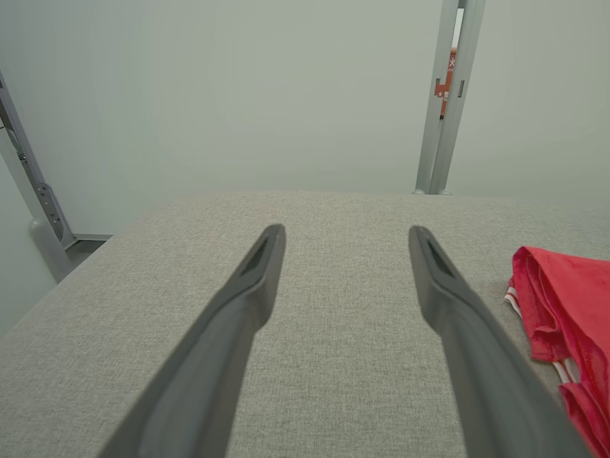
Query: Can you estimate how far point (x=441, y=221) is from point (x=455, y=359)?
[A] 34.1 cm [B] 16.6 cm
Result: A
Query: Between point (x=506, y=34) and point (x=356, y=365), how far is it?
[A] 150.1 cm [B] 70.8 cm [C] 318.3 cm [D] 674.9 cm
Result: B
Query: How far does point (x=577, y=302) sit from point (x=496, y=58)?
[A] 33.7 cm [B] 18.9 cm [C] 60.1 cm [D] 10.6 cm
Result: C
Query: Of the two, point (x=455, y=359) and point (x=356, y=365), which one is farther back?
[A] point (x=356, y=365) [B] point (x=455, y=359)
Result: A
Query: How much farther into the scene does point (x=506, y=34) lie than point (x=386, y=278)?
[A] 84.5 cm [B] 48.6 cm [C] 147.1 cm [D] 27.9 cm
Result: D
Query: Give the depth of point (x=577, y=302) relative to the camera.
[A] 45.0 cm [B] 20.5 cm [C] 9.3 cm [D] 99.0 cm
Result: B
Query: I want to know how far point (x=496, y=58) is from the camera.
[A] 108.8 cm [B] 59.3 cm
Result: B
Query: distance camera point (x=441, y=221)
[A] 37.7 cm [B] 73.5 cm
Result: A
